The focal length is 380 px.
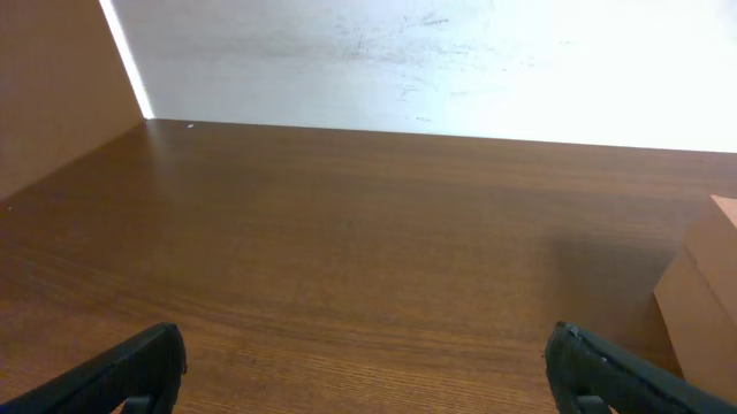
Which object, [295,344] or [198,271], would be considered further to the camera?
[198,271]

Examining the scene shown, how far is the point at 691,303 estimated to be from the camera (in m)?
0.270

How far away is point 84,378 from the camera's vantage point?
0.213 feet

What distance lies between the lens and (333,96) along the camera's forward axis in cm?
62.0

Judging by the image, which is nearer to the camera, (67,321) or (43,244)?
(67,321)

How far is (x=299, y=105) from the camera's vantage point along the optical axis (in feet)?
2.104

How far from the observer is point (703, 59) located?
49.0cm

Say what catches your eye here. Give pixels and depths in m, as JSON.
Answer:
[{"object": "brown panel", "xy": [52, 81], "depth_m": 0.531}]

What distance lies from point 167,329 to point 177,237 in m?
0.347

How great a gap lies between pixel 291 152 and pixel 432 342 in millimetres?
375

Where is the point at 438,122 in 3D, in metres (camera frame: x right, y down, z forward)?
(0.111, -0.140, 0.609)

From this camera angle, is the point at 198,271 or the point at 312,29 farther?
the point at 312,29

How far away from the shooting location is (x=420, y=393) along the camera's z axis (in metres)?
0.253

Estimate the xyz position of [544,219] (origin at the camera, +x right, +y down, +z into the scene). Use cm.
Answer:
(19.4, 1.2, 41.5)

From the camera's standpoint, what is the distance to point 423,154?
55.5 cm

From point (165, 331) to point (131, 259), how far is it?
1.124 ft

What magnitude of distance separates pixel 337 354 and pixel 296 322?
0.047 meters

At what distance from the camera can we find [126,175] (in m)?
0.517
